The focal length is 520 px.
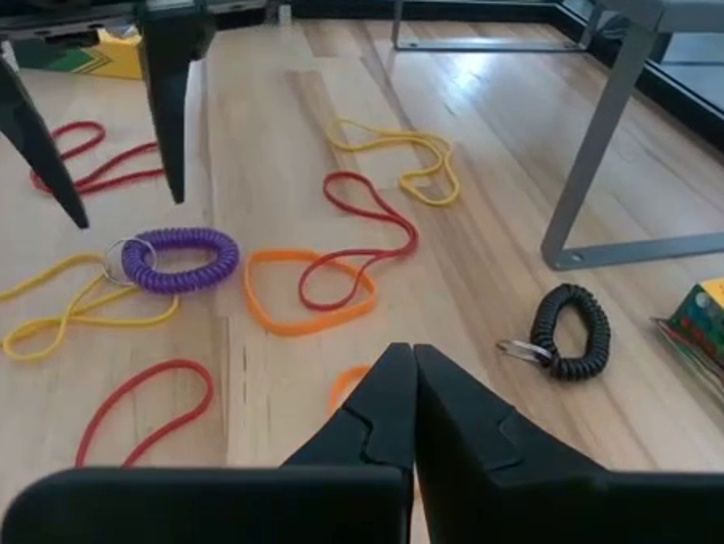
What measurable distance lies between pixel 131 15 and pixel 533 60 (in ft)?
1.34

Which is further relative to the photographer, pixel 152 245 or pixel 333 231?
pixel 333 231

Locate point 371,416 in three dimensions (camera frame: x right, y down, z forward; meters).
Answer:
(0.001, 0.020, 0.071)

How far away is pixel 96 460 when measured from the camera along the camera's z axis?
18.3 centimetres

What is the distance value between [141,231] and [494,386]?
0.636 ft

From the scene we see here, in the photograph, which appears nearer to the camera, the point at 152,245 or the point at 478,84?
the point at 152,245

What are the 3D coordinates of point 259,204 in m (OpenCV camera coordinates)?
(-0.059, -0.039, 0.300)

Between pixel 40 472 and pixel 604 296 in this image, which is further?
pixel 604 296

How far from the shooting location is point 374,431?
0.07 m

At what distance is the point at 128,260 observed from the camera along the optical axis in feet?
0.82

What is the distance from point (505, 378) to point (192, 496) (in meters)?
0.20

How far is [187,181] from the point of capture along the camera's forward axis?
12.20 inches

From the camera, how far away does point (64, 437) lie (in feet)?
0.62

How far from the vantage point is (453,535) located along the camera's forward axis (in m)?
0.07

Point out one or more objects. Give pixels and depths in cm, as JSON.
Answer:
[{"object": "coil", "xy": [179, 260], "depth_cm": 26.1}]

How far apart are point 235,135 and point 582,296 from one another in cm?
24.2

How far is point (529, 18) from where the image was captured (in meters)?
0.59

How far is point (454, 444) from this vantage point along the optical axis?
7.0cm
